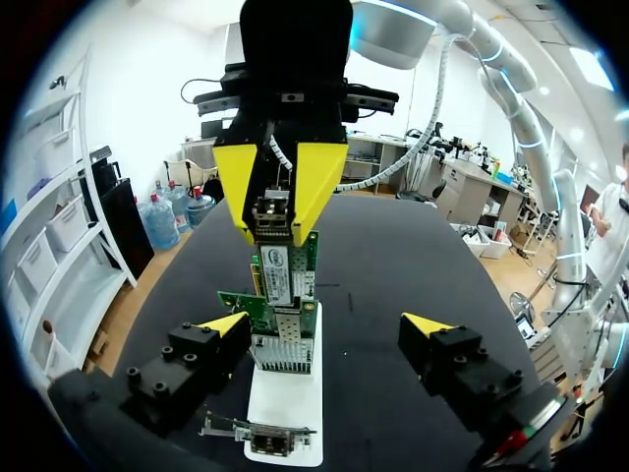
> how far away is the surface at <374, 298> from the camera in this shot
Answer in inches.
12.4 inches
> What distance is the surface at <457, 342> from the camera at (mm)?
62 millimetres
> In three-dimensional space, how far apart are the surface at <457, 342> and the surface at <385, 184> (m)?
3.089 metres
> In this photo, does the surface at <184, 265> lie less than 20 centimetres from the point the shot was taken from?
nope
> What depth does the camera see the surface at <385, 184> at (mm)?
2898 millimetres
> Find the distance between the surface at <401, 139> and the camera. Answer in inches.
92.2 inches
